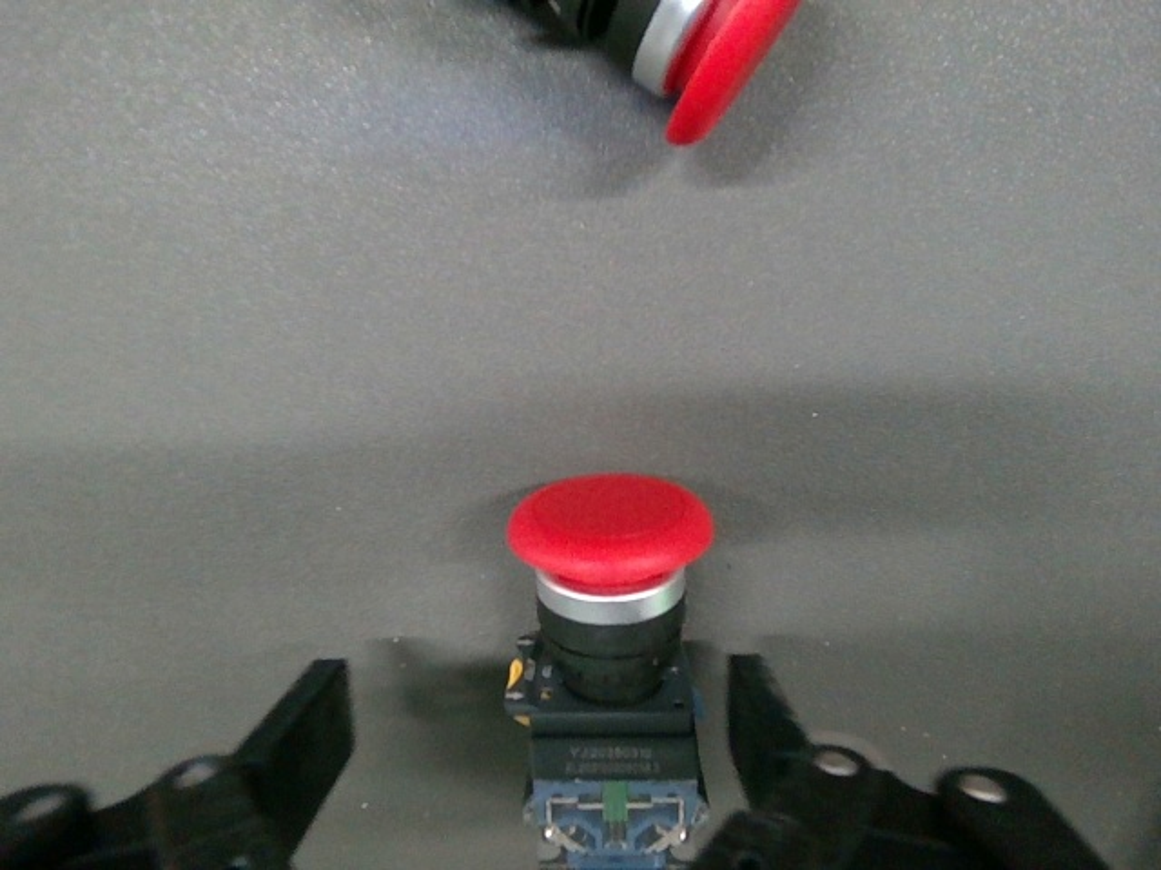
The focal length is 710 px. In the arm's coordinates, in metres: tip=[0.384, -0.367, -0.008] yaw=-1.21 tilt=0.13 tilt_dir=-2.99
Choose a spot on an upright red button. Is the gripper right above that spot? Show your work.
Upright red button: pixel (606, 600)
Where the gripper would land: (542, 708)
Gap right in the image: about 0.015 m
Gap up in the image: about 0.040 m
Image right, in the arm's axes = (cos(yaw), sin(yaw)) = (cos(-1.21), sin(-1.21)) = (0.353, -0.936)
Image up, in the arm's axes = (-sin(yaw), cos(yaw)) = (0.936, 0.353)
Move = gap right * image right + gap up * image up = 0.015 * (0.353, -0.936) + 0.040 * (0.936, 0.353) = (0.043, 0.000) m
Target = tip + move = (0.384, -0.367) + (0.043, 0.000) = (0.427, -0.367) m
Distance to move = sqrt(0.043^2 + 0.000^2) = 0.043 m
Lined up (within 0.02 m)? 0.043 >= 0.02, so no
